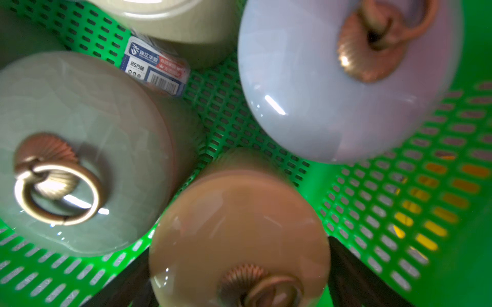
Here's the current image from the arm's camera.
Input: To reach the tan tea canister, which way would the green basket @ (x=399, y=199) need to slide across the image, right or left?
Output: left
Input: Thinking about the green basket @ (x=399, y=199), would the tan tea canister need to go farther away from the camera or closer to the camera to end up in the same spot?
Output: farther
